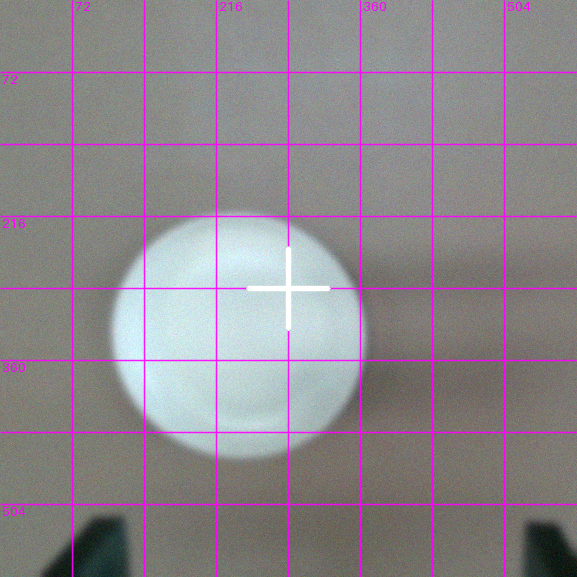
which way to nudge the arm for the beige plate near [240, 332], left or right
left
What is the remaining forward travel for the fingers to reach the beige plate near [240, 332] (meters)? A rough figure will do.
0.39
